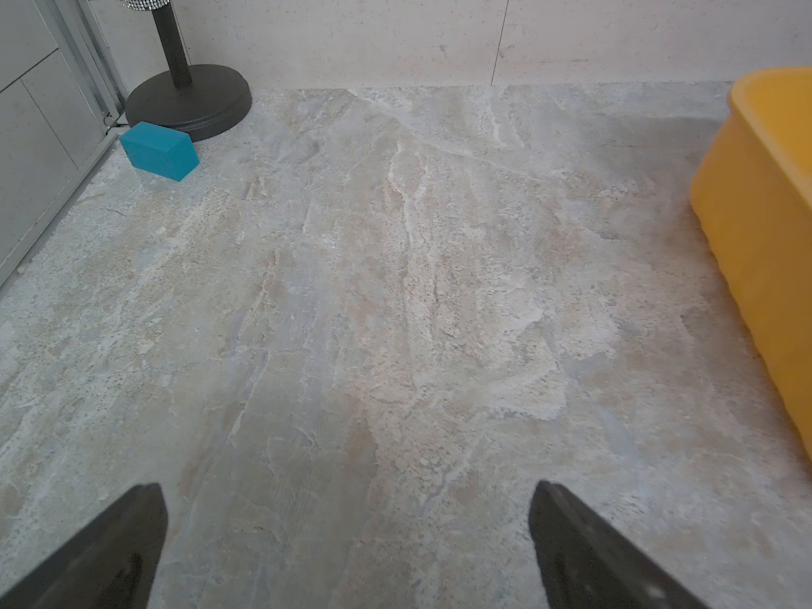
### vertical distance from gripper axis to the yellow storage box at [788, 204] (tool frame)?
3.2 centimetres up

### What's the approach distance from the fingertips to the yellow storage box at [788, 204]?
Roughly 10.9 centimetres

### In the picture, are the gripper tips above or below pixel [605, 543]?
Above

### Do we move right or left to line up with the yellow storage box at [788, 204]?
Right

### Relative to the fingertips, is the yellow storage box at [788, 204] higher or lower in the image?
Higher

